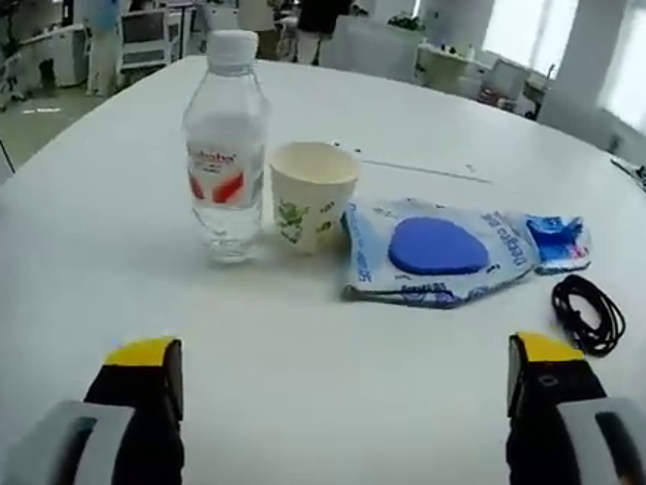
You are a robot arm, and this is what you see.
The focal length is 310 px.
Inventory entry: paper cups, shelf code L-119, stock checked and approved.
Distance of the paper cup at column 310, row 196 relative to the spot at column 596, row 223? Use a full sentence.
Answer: The 3D distance between the spot at column 596, row 223 and the paper cup at column 310, row 196 comes to 55.6 cm.
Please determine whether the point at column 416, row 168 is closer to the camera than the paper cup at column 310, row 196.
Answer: No.
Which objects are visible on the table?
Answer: A clear plastic bottle, a paper cup, a blue-and-white package and a coiled black cord are visible.
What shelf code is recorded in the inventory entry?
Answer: The recorded shelf code is L-119.
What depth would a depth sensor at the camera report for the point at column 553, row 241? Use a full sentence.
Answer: Relative to the camera, the point at column 553, row 241 sits at a depth of 32.6 cm.
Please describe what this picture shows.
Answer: The picture shows a white table in an office, with several everyday items resting on it and two gripper fingers with yellow tips in the foreground.
